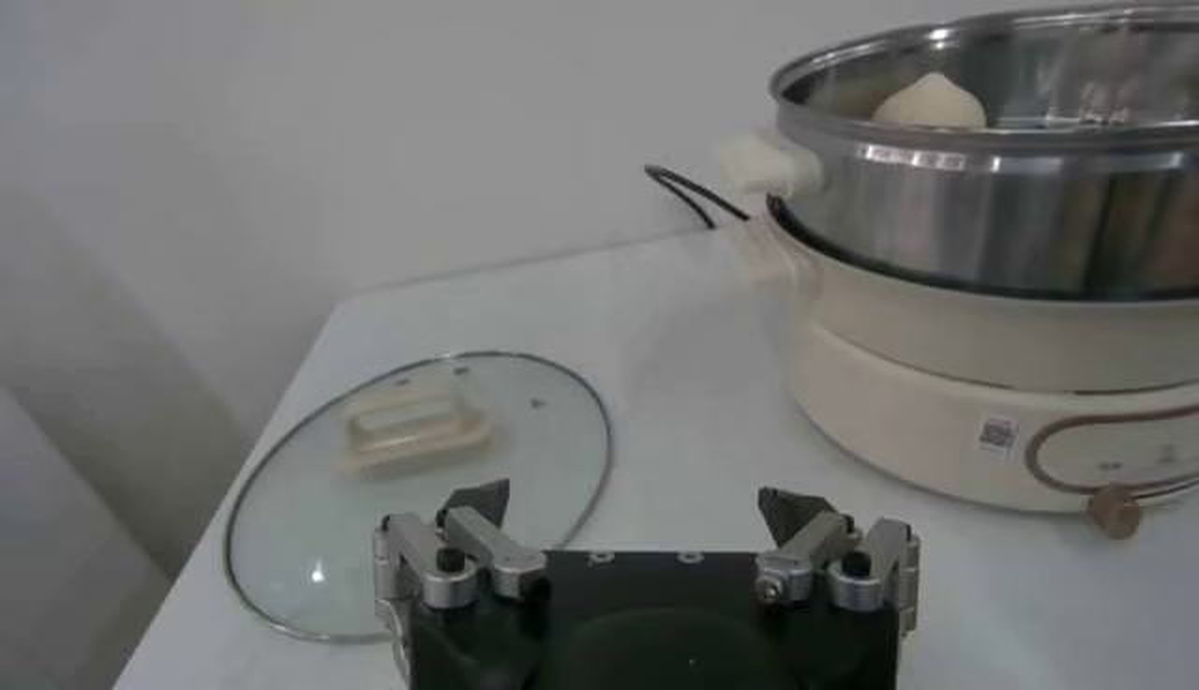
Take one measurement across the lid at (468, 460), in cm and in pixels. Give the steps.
Actual size: about 27.9 cm
Edges: (232, 586), (597, 393)
Apparent size = sqrt((597 - 232)^2 + (586 - 393)^2) = 413 px
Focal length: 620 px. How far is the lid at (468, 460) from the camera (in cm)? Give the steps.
Depth = focal length * actual size / apparent size = 620 * 27.9 / 413 = 41.9 cm
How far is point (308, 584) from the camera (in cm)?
37.7
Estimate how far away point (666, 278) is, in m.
0.650
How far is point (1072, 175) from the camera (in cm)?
24.0
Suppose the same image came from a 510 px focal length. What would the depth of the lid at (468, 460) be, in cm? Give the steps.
Depth = focal length * actual size / apparent size = 510 * 27.9 / 413 = 34.5 cm
